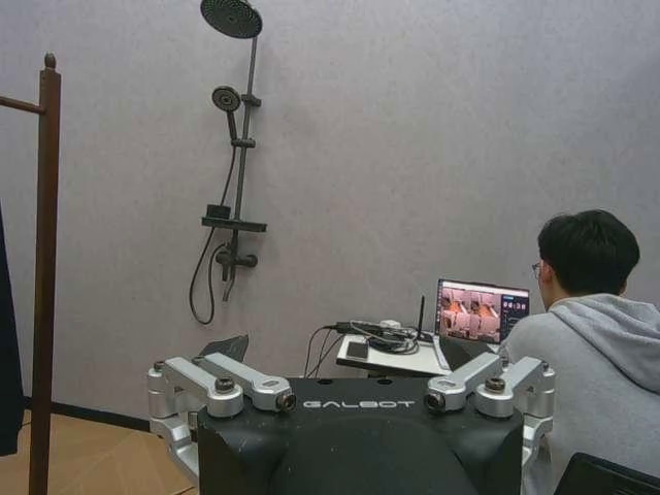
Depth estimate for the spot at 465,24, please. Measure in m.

1.67

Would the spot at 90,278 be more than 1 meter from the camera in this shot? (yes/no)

yes

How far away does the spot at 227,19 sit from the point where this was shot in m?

1.48

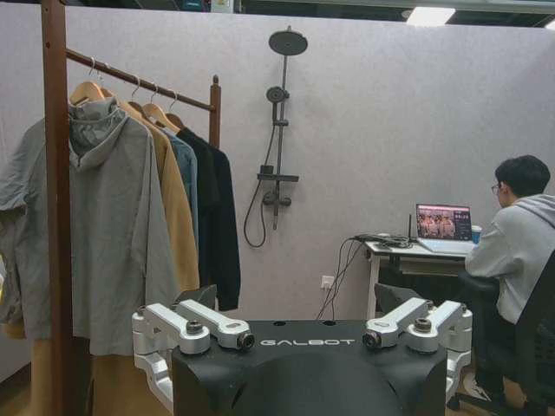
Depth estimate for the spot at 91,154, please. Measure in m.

0.86

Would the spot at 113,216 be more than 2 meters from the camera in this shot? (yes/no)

no

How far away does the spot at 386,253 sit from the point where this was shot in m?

1.86

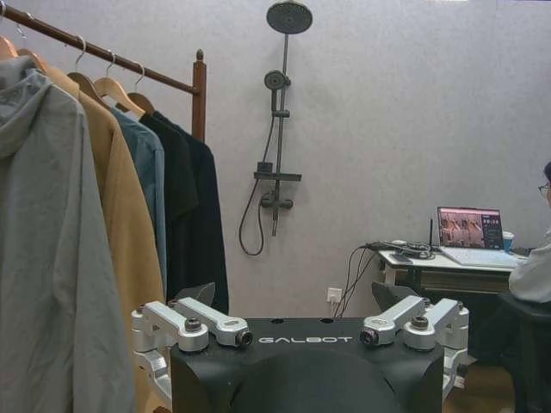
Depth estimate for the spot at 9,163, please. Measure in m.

0.59

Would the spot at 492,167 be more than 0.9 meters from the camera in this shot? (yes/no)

yes

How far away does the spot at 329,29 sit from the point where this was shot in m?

1.97

